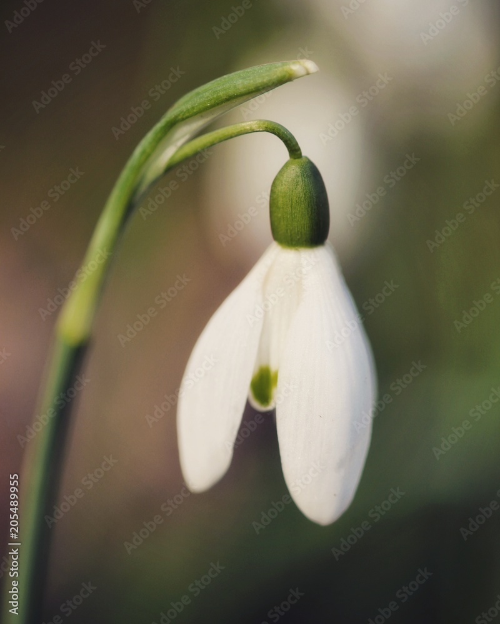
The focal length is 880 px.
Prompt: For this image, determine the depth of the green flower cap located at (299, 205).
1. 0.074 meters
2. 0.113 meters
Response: 1

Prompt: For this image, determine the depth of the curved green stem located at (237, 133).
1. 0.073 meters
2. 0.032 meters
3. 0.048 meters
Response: 1

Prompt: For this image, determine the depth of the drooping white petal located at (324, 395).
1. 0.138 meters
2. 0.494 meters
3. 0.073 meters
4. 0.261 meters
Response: 3

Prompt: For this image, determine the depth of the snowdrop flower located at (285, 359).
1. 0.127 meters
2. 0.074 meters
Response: 2

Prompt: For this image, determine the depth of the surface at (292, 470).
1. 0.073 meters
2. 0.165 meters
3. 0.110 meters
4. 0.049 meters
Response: 1

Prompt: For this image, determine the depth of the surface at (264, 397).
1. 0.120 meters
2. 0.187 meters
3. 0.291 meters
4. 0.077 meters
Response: 4

